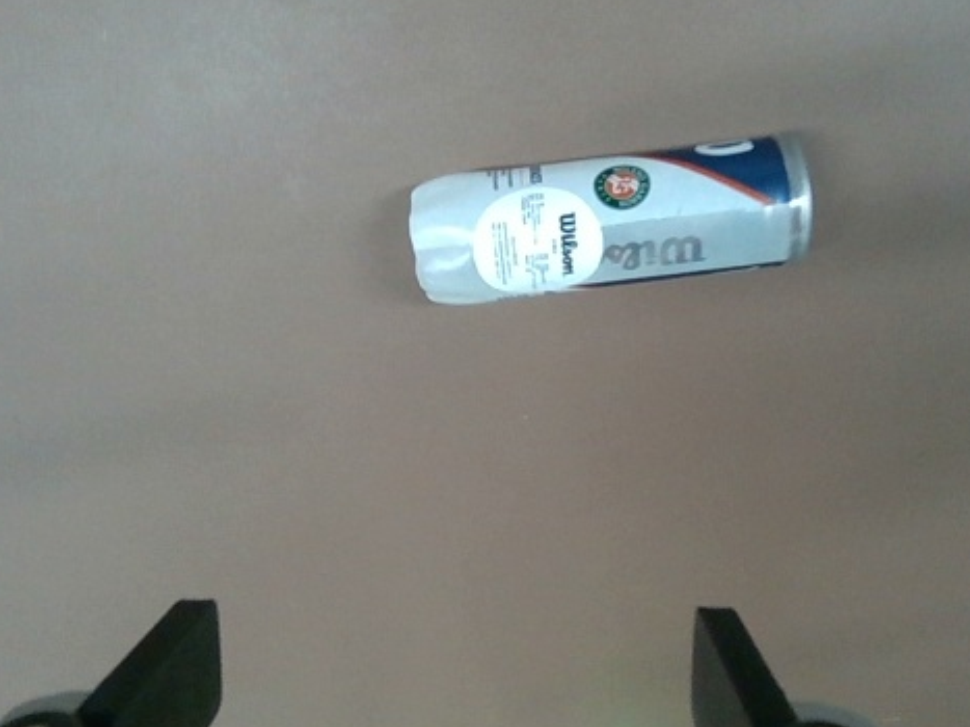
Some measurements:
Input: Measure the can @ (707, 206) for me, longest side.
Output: 21.7 cm.
